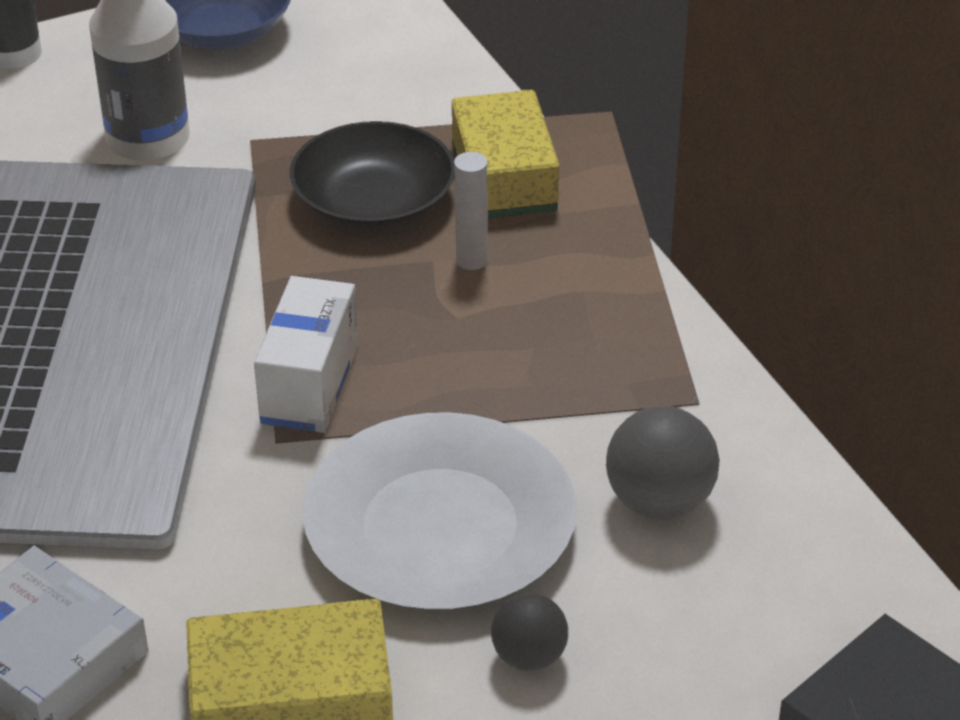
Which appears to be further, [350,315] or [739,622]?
[350,315]

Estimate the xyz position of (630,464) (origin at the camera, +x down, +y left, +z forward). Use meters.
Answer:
(0.060, -0.087, 1.243)

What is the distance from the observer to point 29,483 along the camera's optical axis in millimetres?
1286

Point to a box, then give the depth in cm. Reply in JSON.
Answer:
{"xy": [306, 354], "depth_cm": 131.2}

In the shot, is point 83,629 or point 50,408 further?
point 50,408

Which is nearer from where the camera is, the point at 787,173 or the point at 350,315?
the point at 350,315

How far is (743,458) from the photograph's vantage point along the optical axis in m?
1.32

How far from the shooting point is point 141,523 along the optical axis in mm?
1261

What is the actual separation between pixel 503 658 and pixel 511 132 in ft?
1.49

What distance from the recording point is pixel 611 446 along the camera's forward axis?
126.1cm

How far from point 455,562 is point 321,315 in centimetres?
18.9

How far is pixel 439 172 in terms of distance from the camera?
59.54 inches

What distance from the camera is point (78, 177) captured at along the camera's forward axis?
4.962 feet

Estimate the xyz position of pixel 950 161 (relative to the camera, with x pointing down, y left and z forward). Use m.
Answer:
(-0.154, -0.364, 1.672)

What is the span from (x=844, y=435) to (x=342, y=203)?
25.73 inches

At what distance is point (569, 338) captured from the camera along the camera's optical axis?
55.15 inches

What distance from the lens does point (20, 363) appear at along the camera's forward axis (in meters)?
1.37

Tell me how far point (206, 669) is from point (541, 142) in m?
0.50
